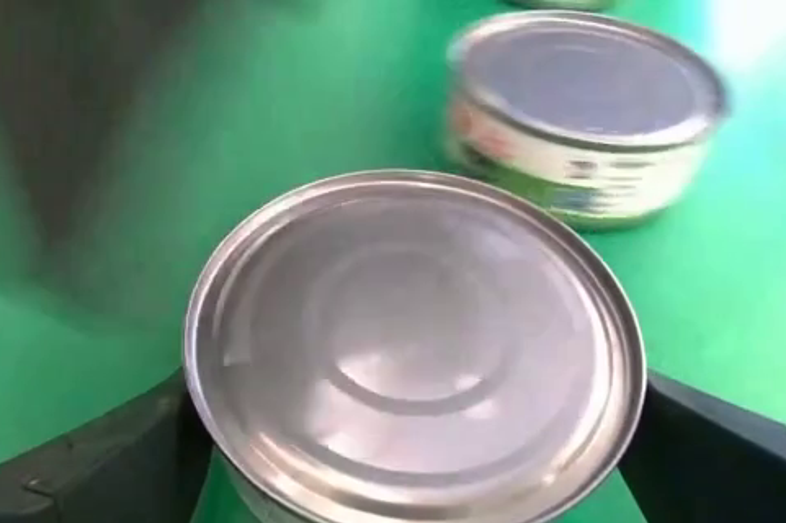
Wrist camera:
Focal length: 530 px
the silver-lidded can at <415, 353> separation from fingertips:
0.6 in
